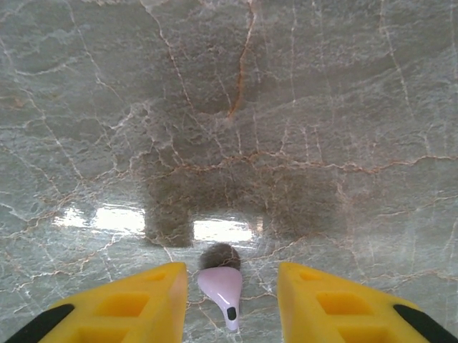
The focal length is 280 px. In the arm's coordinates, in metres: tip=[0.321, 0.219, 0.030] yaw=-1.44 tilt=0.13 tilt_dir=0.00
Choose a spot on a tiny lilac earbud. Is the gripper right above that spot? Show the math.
Tiny lilac earbud: at (220, 282)
Where the gripper would land: (232, 249)
Offset right in the picture ≈ -0.004 m
Offset up in the picture ≈ -0.009 m
Picture right, in the arm's axes = (cos(yaw), sin(yaw)) = (cos(-1.44), sin(-1.44)) = (0.130, -0.991)
Picture up, in the arm's axes = (-sin(yaw), cos(yaw)) = (0.991, 0.130)
Move = offset right · picture right + offset up · picture up = -0.004 · (0.130, -0.991) + (-0.009) · (0.991, 0.130) = (-0.009, 0.003) m
Target = tip + move = (0.321, 0.219) + (-0.009, 0.003) = (0.312, 0.222) m
Distance to move = √((-0.009)² + 0.003²) = 0.009 m
Lined up (within 0.02 m)? 0.009 < 0.02, so yes
